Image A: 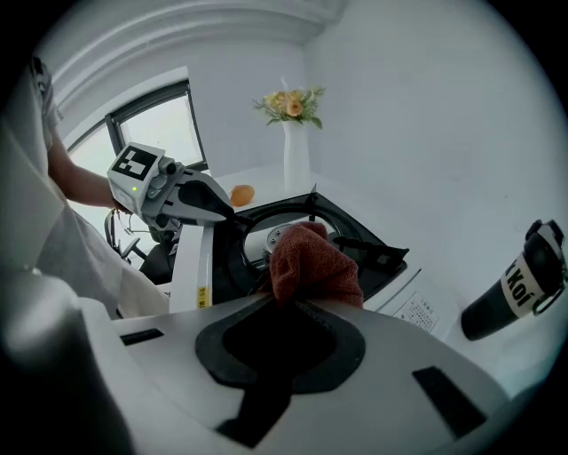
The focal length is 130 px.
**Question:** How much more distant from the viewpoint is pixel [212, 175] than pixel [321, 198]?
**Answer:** approximately 0.847 m

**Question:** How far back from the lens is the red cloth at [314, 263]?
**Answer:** approximately 0.106 m

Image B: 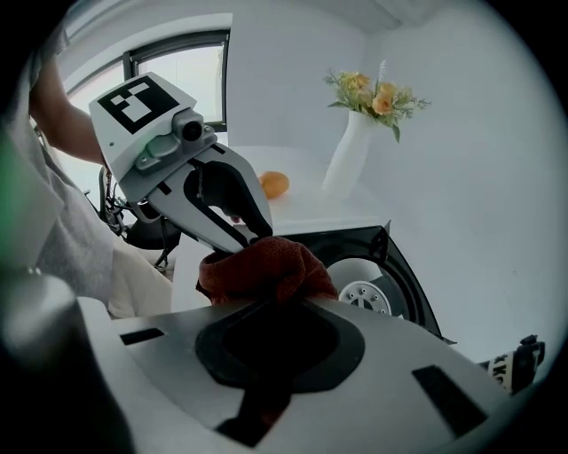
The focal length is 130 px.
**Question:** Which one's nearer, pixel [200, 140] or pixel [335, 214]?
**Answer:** pixel [200, 140]

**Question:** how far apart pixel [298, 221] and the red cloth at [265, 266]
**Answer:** approximately 0.206 m

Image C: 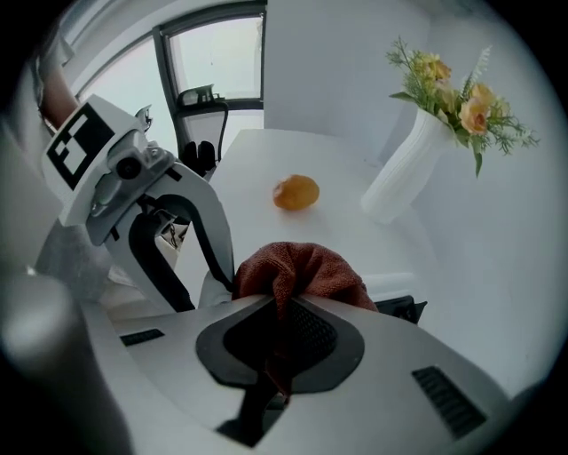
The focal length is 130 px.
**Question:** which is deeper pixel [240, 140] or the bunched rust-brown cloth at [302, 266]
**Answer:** pixel [240, 140]

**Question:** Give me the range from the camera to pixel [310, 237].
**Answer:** approximately 0.244 m

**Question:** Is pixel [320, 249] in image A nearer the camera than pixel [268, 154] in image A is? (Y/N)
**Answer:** Y

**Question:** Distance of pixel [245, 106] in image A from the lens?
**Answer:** approximately 0.862 m

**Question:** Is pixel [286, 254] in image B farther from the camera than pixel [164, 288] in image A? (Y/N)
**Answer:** N

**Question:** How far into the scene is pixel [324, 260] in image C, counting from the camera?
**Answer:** approximately 0.116 m

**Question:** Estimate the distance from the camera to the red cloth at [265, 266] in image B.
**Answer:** approximately 0.104 m

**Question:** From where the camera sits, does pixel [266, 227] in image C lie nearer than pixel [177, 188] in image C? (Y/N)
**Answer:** N

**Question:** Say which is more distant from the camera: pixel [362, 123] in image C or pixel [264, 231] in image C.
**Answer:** pixel [362, 123] in image C

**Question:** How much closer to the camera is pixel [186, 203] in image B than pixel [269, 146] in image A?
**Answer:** 1.022 m

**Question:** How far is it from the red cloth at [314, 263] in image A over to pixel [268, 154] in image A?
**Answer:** approximately 1.280 m

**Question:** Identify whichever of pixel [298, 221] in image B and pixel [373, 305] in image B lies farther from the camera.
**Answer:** pixel [298, 221] in image B

